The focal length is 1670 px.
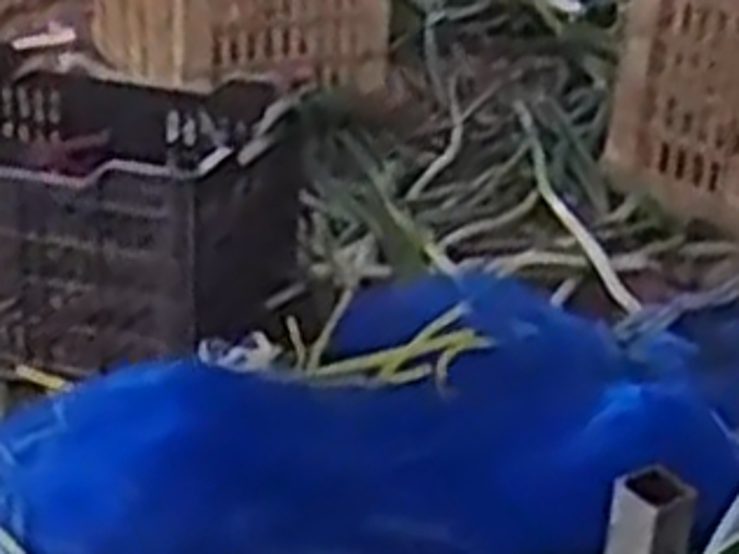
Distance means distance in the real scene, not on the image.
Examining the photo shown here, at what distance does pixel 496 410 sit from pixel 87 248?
1.378 ft

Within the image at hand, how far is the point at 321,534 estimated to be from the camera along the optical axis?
1339 millimetres

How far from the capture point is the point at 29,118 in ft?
6.114

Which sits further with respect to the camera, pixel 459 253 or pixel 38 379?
pixel 459 253

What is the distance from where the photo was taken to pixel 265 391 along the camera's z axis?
4.739ft

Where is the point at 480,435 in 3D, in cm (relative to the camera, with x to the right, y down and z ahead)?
(10.1, 14.5, 152.2)

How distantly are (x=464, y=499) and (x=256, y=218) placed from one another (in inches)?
16.87

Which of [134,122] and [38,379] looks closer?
[38,379]

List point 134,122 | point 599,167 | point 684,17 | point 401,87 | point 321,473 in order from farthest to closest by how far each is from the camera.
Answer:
point 401,87 > point 599,167 > point 684,17 > point 134,122 > point 321,473

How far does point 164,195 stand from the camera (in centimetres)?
155.1

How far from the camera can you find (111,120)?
1.847m

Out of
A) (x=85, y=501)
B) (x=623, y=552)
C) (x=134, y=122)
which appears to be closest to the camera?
(x=623, y=552)

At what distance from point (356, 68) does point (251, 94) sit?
587 mm

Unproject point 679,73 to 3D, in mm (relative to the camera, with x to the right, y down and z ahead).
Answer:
(383, -251, 2083)

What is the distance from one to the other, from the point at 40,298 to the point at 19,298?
24 mm

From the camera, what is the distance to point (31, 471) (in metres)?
1.285

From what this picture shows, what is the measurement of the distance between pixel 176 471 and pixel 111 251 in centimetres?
34.7

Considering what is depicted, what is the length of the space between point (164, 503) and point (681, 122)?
41.67 inches

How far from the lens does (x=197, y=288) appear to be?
1.606m

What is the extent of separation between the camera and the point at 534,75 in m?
2.382

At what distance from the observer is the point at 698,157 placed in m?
2.113

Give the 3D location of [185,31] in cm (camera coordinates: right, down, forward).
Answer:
(-24.9, -33.3, 226.2)

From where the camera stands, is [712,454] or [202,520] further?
[712,454]
